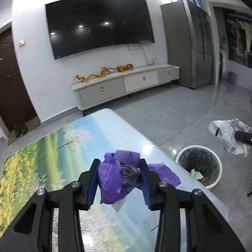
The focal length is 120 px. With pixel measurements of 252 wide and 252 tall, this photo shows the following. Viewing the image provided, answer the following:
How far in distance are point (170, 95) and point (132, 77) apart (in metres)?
0.669

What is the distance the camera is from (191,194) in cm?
6.4

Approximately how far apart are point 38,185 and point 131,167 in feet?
1.040

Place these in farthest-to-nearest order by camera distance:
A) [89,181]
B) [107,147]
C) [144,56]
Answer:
[144,56], [107,147], [89,181]

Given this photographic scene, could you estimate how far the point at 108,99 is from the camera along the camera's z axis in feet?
4.925

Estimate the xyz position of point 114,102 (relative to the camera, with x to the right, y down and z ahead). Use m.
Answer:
(-0.169, -0.346, 1.705)

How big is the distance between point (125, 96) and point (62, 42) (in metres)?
1.219

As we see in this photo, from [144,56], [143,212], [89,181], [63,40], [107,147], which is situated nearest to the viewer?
[89,181]

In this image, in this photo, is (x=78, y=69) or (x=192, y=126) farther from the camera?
(x=78, y=69)

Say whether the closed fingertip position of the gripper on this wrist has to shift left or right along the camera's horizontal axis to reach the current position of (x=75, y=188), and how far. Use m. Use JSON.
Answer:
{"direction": "left", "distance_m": 0.027}

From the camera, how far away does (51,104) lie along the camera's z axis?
139.0cm

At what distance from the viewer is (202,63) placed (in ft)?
5.510

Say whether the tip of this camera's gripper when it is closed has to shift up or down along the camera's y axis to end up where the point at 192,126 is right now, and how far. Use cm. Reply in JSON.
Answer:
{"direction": "up", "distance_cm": 4.4}

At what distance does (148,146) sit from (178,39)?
7.247ft

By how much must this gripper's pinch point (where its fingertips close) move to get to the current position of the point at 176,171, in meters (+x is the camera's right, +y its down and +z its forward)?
(0.125, 0.065, 0.116)

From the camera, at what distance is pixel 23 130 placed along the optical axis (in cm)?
138.1

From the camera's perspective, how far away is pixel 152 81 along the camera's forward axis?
1716 mm

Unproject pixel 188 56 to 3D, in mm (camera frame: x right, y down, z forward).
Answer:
(1094, -1206, 1604)

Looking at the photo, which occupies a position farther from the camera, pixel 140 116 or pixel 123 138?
pixel 140 116

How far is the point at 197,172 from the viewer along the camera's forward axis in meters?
0.512

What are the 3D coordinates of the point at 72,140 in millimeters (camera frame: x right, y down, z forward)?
(-184, 50, 383)

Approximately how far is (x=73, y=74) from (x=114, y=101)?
2.318ft

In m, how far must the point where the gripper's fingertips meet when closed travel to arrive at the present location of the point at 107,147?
0.218

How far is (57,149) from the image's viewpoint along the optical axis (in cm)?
35.7

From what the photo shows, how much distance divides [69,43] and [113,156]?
156.7cm

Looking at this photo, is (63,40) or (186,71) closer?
(63,40)

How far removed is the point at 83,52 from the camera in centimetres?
127.8
